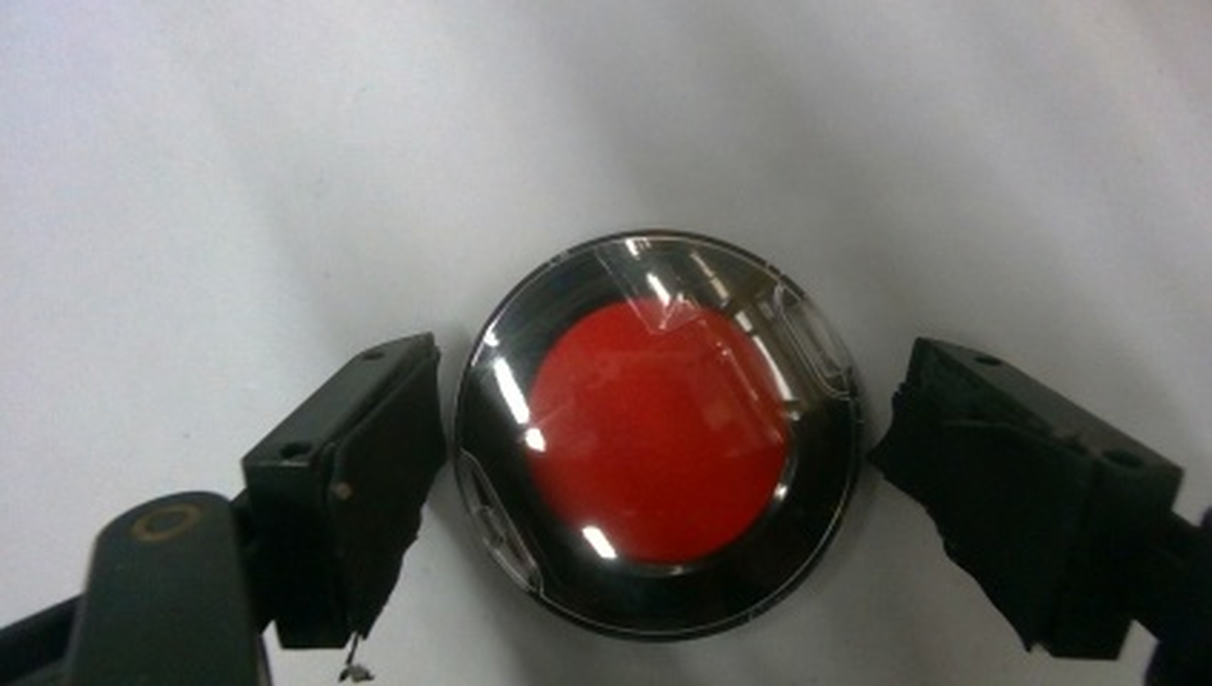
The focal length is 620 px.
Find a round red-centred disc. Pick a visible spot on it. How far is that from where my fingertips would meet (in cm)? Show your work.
Where the fingertips would meet: pixel (654, 378), depth: about 11.2 cm
Round red-centred disc: pixel (658, 424), depth: about 9.4 cm
Forward = object depth - fingertip depth = 9.4 - 11.2 = -1.8 cm
Right of the fingertips: about -0.1 cm
Down from the fingertips: about 0.6 cm
Straight-line distance = sqrt(forward^2 + right^2 + down^2) = sqrt((-1.8)^2 + (-0.1)^2 + 0.6^2) = 1.9 cm
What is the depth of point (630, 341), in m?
0.095
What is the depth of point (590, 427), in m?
0.094
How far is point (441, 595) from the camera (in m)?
0.101
